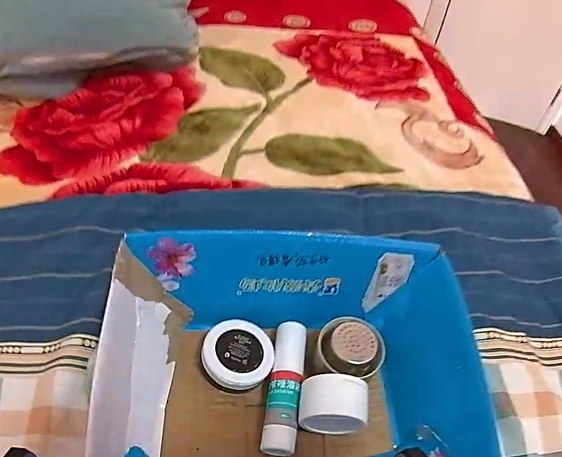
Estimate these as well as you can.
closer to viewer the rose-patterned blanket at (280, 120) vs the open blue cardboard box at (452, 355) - The open blue cardboard box.
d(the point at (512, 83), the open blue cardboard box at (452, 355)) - 179.2cm.
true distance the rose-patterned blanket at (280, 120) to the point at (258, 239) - 38.7cm.
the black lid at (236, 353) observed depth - 39.7cm.
